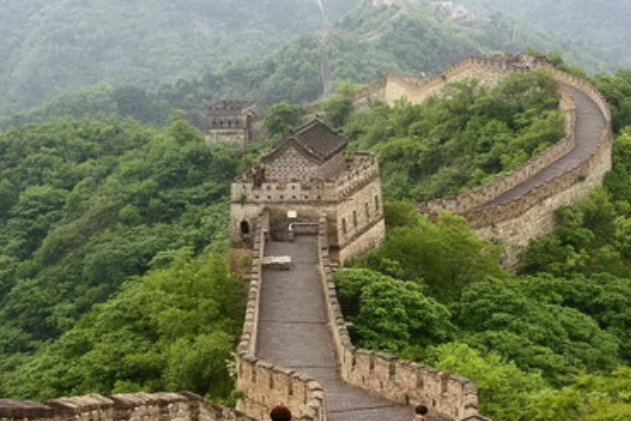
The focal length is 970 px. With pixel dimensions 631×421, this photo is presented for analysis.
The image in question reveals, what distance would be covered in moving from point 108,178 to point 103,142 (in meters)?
11.2

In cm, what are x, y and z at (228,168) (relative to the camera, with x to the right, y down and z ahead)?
(-546, -263, 6129)

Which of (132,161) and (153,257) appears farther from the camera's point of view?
(132,161)

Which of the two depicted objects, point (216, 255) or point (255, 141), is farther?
point (255, 141)

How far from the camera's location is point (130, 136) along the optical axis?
7530cm

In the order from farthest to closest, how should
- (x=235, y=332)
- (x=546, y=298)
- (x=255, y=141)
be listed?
(x=255, y=141) → (x=546, y=298) → (x=235, y=332)

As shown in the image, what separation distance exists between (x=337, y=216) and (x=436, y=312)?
4.97 meters

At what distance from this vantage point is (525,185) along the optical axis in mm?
36470

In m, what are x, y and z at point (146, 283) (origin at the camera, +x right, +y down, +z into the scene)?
(-5.31, 2.28, 30.79)

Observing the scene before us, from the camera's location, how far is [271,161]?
3316 cm

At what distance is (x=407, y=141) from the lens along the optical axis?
48246 mm

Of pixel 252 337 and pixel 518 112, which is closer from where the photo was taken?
pixel 252 337

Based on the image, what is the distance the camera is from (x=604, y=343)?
26345mm

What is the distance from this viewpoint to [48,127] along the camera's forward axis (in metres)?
77.5

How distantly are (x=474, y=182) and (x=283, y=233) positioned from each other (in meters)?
14.8

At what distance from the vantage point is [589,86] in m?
51.5

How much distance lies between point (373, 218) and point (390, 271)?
3379 millimetres

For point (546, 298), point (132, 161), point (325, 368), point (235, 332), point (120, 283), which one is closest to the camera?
point (325, 368)

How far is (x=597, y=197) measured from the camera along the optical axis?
3768 cm

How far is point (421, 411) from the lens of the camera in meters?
11.5

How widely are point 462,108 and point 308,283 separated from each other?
27859mm

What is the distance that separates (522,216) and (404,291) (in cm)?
1091

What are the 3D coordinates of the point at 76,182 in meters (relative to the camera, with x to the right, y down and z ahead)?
(-16.47, -1.94, 67.71)
